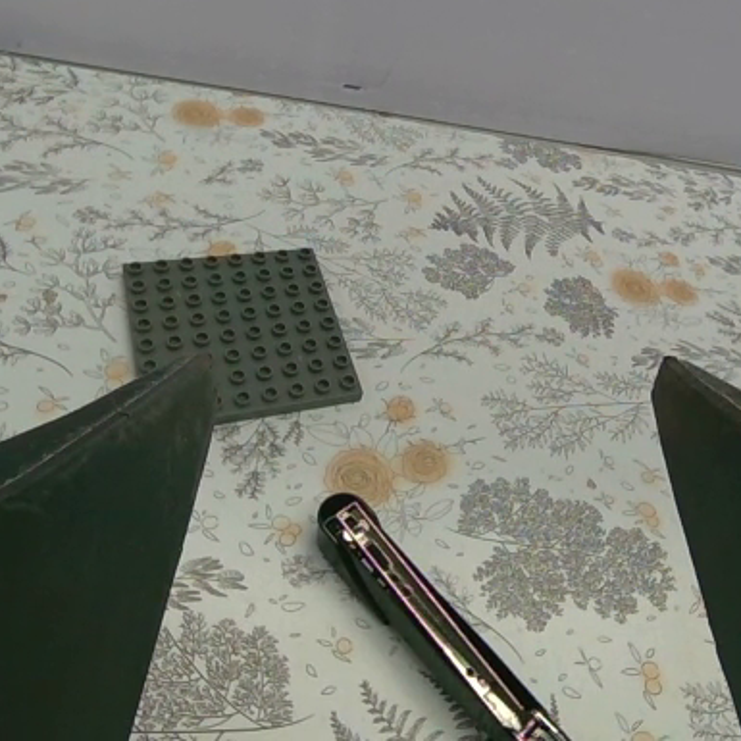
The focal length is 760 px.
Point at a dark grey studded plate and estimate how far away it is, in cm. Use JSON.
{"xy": [251, 308], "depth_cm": 48.5}
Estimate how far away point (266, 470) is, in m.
0.42
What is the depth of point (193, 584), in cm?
37.1
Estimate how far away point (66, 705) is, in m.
0.09
